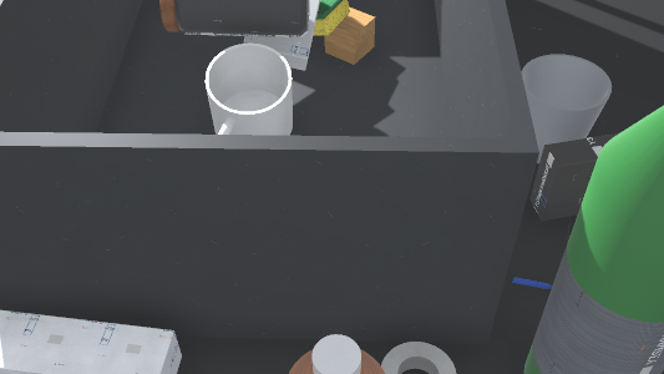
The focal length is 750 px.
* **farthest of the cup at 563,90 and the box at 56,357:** the cup
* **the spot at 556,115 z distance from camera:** 69.8 centimetres
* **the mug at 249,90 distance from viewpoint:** 80.1 centimetres
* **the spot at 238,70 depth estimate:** 76.6 centimetres
